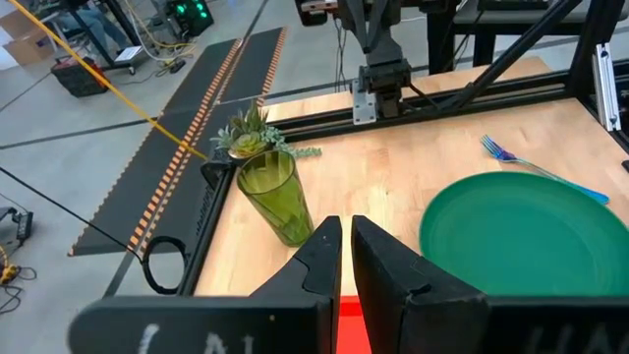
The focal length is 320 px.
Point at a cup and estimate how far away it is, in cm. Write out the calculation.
Pixel: (287, 220)
Opposite edges: (260, 213), (300, 182)
Size in the image = sqrt((300 - 260)^2 + (213 - 182)^2) = 51 px
Physical size: about 7.4 cm
Depth = focal length * physical size / size in the image = 320 * 7.4 / 51 = 46.4 cm
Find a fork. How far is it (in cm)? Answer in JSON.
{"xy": [498, 152], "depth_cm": 57.2}
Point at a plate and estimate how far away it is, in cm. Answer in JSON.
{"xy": [518, 234], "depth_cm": 46.0}
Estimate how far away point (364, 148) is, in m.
0.683
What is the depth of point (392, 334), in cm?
6.7
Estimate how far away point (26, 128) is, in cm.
347.9
